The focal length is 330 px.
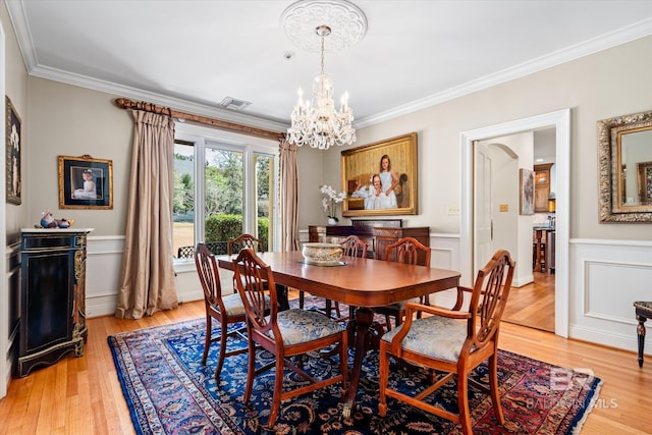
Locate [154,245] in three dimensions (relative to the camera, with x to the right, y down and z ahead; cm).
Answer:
(-201, 32, 382)

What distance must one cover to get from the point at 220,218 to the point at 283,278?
288cm

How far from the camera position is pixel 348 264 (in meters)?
2.58

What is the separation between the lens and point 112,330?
3.23 metres

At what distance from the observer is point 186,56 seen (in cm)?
310

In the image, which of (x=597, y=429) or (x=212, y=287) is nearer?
(x=597, y=429)

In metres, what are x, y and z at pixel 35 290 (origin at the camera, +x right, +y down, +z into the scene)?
(-2.13, 0.54, 2.38)

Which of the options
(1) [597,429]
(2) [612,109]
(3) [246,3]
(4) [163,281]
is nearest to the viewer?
(1) [597,429]

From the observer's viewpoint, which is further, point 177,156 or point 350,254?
point 177,156

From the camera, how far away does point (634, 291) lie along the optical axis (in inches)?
107

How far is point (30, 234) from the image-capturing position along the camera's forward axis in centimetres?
234

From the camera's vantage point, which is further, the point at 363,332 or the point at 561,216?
the point at 561,216

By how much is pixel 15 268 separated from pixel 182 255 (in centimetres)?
193

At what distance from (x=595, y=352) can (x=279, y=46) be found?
3739mm

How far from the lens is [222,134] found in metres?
4.65

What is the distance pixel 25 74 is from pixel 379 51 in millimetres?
3408

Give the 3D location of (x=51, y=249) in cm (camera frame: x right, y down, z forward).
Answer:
(-208, 24, 247)

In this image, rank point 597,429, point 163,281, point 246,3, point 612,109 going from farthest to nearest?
1. point 163,281
2. point 612,109
3. point 246,3
4. point 597,429

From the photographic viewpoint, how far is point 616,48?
2787 millimetres

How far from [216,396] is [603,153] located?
3.61 m

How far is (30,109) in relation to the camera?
10.8 ft

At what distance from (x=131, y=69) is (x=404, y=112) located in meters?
3.27

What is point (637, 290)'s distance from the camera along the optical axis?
270 centimetres
